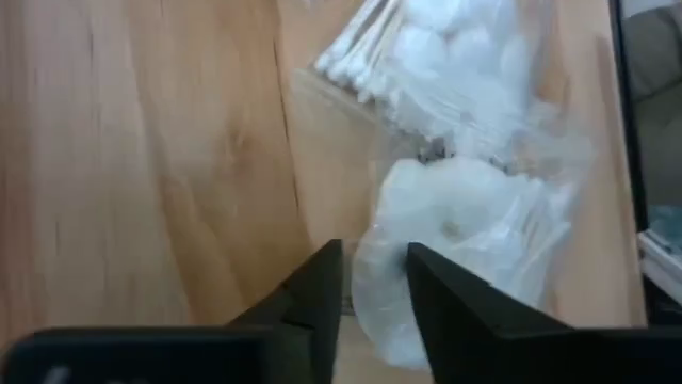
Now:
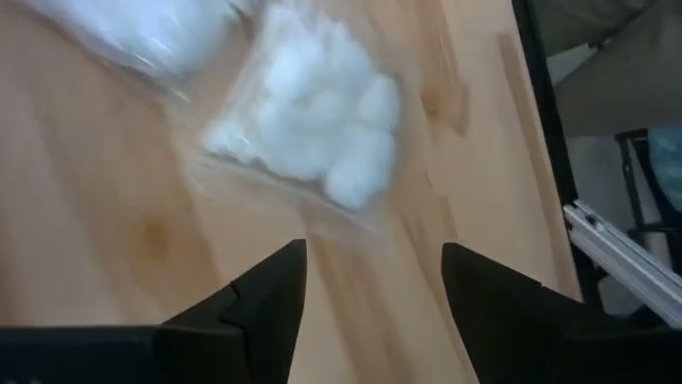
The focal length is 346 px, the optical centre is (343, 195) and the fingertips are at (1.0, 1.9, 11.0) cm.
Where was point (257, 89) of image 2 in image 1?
[397, 8]
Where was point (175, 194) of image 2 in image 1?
[268, 104]
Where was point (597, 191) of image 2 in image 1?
[673, 223]
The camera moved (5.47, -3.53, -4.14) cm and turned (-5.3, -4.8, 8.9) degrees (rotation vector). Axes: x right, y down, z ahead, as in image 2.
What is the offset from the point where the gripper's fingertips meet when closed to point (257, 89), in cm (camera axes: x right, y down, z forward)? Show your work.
In image 1: (397, 8)
Lens distortion: small
With the camera's turn undone = (397, 8) rotated by (5.3, 4.8, -8.9) degrees = (397, -48)
Shift in x = 397 - 257 = 140 px
Pixels from centre = 397 - 343 = 54 px
Depth = (focal length × move right - pixels from centre × move ahead) / shift = (346 × 5.47 - 54 × (-4.14)) / 140 = (1892.62 - (-223.56)) / 140 = 2116.18 / 140 = 15.1 cm
Right of the camera = (x - centre x) × depth / focal length = (257 - 343) × 15.1 / 346 = -3.8 cm
Down from the camera = (y - centre y) × depth / focal length = (89 - 195) × 15.1 / 346 = -4.6 cm
Offset = (right, down, depth) - fingertips = (-3.8, -4.6, 15.1) - (1.0, 1.9, 11.0) = (-4.8, -6.5, 4.1) cm
Between the fingers? no
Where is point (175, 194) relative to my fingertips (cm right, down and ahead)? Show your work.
In image 1: (268, 104)
Lens distortion: small
With the camera's turn undone = (268, 104) rotated by (5.3, 4.8, -8.9) degrees = (280, 82)
Shift in y = 82 - 194 = -112 px
Pixels from centre = 82 - 195 = -113 px
Depth = (focal length × move down - pixels from centre × move ahead) / shift = (346 × (-3.53) - (-113) × (-4.14)) / (-112) = (-1221.38 - 467.82) / (-112) = -1689.2 / (-112) = 15.1 cm
Right of the camera = (x - centre x) × depth / focal length = (175 - 343) × 15.1 / 346 = -7.3 cm
Down from the camera = (y - centre y) × depth / focal length = (194 - 195) × 15.1 / 346 = 0.0 cm
Offset = (right, down, depth) - fingertips = (-7.3, 0.0, 15.1) - (1.0, 1.9, 11.0) = (-8.3, -1.9, 4.1) cm
Between the fingers? no
